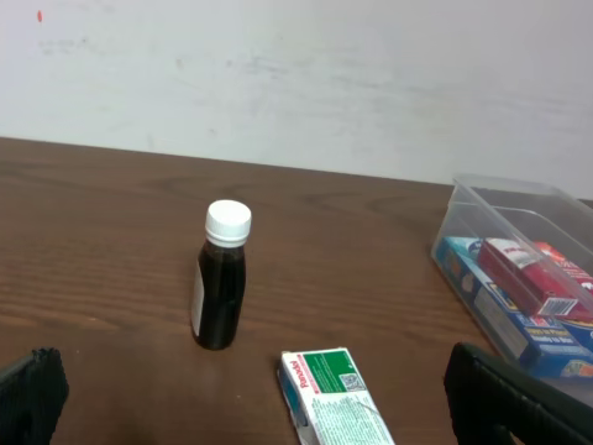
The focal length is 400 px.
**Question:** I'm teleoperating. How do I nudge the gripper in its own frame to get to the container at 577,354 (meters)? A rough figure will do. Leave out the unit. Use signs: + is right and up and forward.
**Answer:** [0.26, -0.16, 0.17]

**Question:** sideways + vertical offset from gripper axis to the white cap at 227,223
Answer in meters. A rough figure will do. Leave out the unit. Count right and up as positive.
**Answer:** [-0.01, -0.04]

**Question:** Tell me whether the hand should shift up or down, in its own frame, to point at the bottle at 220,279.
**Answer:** down

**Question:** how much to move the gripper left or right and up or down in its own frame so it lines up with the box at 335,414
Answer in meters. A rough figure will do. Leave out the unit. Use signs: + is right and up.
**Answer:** [0.06, -0.14]

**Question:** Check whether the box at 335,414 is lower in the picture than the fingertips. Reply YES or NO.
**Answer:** YES.

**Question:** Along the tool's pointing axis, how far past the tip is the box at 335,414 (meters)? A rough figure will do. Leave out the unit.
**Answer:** 0.10

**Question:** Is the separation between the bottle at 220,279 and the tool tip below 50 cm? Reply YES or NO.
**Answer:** YES.

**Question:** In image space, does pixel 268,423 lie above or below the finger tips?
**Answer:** Below.

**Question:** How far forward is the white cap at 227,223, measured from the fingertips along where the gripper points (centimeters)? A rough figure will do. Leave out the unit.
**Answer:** 16

